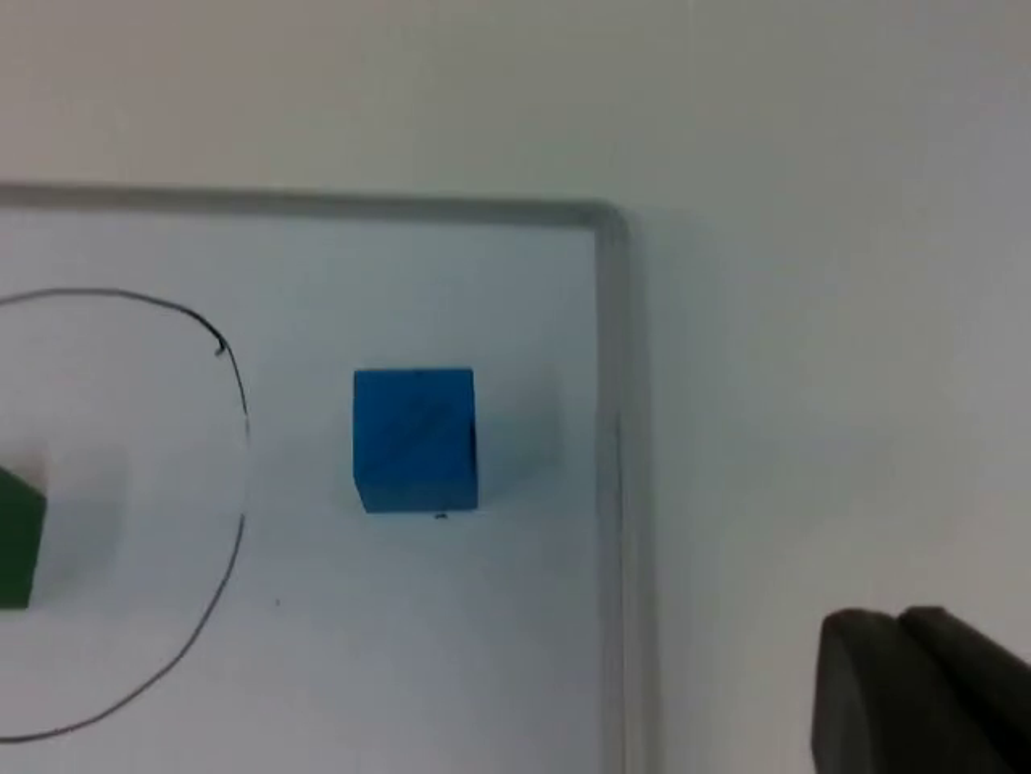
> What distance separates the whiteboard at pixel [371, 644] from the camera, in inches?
It's 15.8 inches away.
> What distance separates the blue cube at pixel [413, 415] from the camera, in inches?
It's 15.3 inches away.
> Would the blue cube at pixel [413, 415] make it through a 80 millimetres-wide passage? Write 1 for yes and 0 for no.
1
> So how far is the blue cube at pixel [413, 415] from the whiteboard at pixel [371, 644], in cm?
I'd say 9.7 centimetres.
